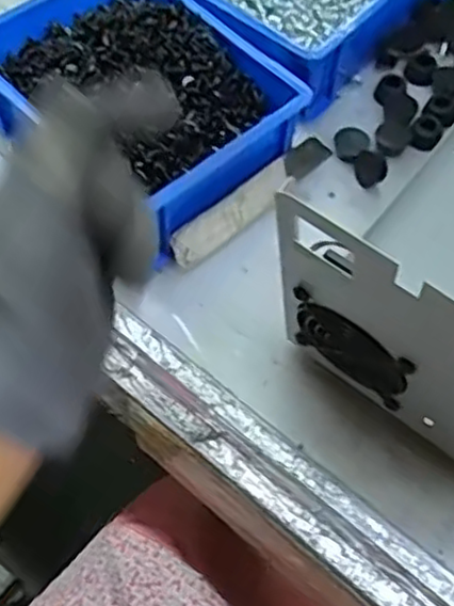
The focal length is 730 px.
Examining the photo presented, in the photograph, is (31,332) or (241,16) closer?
(31,332)

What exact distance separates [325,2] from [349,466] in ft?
1.126

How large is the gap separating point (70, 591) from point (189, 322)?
0.228 m

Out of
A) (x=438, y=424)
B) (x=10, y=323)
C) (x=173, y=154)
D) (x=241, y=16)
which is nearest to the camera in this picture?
(x=10, y=323)

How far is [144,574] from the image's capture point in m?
0.529

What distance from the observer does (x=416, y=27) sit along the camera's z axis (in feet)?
1.845

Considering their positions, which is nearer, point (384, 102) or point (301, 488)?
point (301, 488)

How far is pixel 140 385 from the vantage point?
429mm

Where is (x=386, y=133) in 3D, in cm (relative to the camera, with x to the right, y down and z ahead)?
(11.2, -11.8, 52.1)

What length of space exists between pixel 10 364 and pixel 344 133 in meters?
0.314

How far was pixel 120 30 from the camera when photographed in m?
0.485

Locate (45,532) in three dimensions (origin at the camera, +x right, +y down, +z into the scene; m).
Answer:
(-0.239, 0.303, 0.952)

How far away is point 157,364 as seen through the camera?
0.435 m

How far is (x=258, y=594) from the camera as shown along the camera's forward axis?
1.787 ft

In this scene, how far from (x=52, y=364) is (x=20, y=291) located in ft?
0.117

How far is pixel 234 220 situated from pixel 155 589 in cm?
27.0

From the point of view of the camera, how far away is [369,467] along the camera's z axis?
1.327 ft

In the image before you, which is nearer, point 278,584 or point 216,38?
point 216,38

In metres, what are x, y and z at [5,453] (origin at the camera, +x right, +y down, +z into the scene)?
(-0.093, 0.063, 0.305)

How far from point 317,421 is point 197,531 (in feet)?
0.673

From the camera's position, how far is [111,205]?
1.015 feet

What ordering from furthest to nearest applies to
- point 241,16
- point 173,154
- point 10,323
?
point 241,16, point 173,154, point 10,323

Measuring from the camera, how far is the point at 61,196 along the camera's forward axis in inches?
11.25
